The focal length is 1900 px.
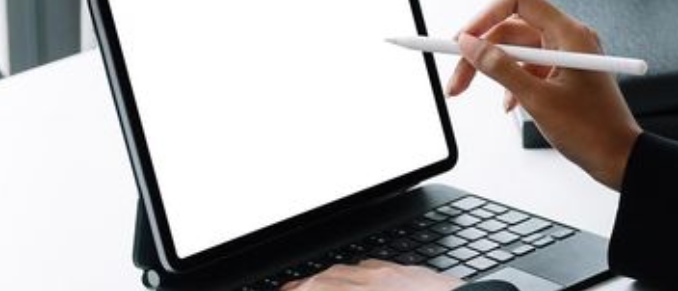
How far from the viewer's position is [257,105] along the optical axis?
4.34 ft

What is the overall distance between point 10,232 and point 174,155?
210 mm

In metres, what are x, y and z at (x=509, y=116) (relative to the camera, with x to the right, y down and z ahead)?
(0.15, -0.03, 1.65)

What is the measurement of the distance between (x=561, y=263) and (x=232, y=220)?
0.23 meters

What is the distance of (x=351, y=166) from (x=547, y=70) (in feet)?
0.54

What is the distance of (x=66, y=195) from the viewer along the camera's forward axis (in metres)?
1.50

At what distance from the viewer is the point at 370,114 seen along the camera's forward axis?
1.39 metres

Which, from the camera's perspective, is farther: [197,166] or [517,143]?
[517,143]

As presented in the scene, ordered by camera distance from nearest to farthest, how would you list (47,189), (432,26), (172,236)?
(172,236) < (47,189) < (432,26)

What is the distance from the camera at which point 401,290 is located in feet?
3.97

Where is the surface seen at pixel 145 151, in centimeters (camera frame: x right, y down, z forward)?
(-13, 0, 127)

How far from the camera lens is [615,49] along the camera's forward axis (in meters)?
1.63

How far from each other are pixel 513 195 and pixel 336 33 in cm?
21

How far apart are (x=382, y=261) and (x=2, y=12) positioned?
192cm

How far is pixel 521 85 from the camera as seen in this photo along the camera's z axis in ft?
4.28

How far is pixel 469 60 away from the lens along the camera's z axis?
1.31 metres

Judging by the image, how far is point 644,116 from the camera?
1.58 meters

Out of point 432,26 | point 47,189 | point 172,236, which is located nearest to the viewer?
point 172,236

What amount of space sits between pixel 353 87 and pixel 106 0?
0.70 ft

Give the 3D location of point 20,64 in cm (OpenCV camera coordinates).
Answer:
(-52, -13, 308)

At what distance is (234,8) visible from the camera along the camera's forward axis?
1316 mm

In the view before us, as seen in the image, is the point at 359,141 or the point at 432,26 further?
the point at 432,26
